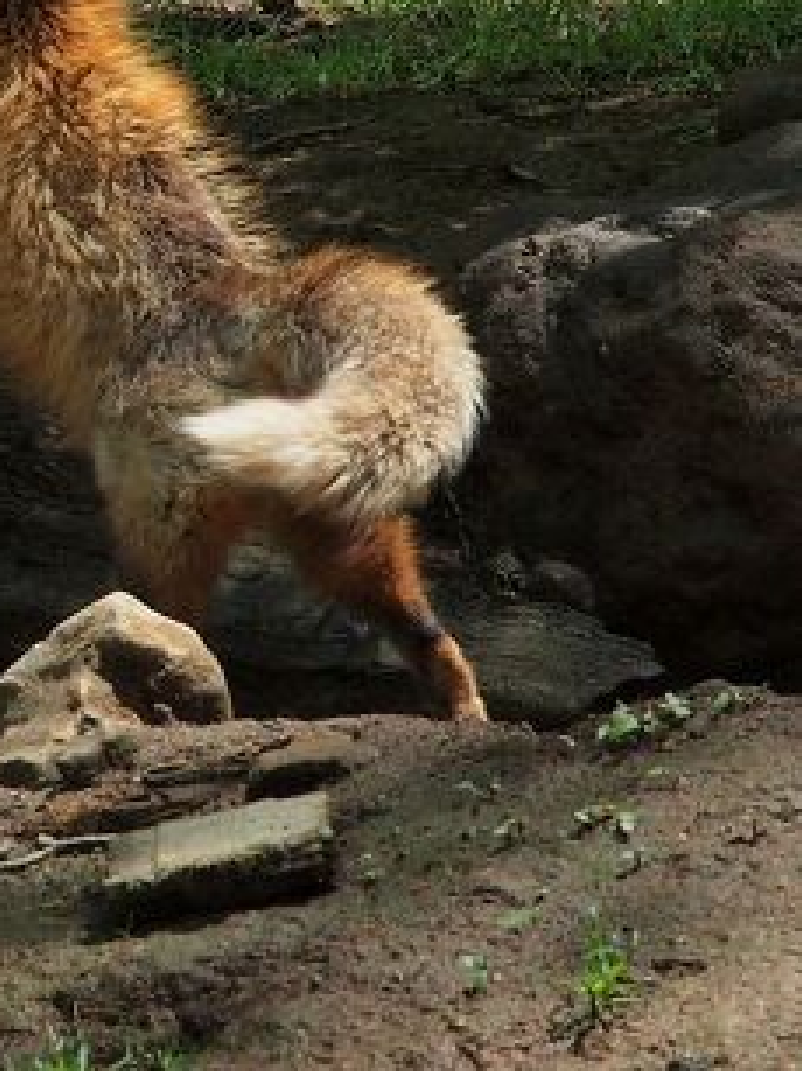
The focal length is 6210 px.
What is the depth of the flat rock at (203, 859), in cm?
897.7
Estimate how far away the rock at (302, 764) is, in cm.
978.1
